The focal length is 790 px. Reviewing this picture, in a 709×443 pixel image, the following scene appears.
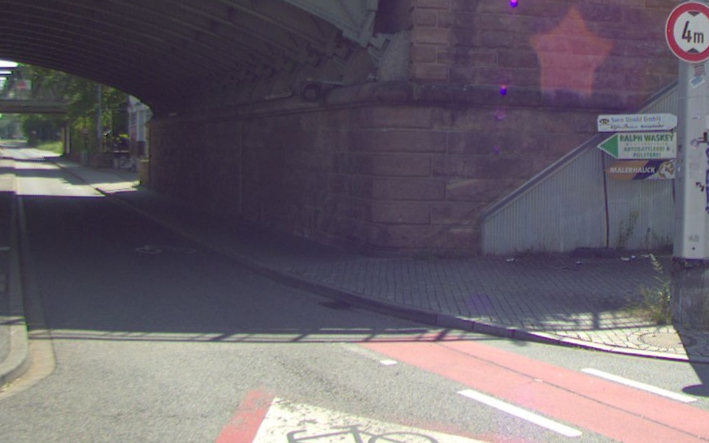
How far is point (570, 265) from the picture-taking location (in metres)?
11.0

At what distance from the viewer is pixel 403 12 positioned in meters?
13.0

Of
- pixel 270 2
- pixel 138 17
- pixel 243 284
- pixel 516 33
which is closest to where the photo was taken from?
pixel 243 284

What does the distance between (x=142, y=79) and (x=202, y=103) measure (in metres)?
4.22

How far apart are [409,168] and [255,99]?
7.65 m

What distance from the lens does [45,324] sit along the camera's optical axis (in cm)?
770

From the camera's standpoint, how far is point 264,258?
41.8 ft

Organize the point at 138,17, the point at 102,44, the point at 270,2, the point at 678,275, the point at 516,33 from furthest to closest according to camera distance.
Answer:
the point at 102,44 > the point at 138,17 > the point at 270,2 > the point at 516,33 > the point at 678,275

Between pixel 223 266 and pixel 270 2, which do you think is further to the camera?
pixel 270 2

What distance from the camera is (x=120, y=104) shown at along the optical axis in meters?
60.7

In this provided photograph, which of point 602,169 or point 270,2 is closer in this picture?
point 602,169

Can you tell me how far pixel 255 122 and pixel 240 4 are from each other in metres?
5.18

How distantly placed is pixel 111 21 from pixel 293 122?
6.17 meters

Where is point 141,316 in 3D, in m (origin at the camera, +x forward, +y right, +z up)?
(8.38, -2.07, -0.90)

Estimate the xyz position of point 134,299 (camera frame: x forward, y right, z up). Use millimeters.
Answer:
(9428, -2395, -823)

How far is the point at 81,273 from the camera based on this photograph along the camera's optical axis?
11.4m

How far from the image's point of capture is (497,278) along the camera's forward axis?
10.2 metres

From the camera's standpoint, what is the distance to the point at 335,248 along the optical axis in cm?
1375

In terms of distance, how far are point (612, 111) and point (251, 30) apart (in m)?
7.06

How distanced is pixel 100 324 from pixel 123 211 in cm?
1686

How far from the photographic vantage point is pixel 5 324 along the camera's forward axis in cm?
725

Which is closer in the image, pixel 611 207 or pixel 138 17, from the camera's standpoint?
pixel 611 207

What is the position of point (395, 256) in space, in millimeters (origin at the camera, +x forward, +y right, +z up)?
(12285, 644, -513)
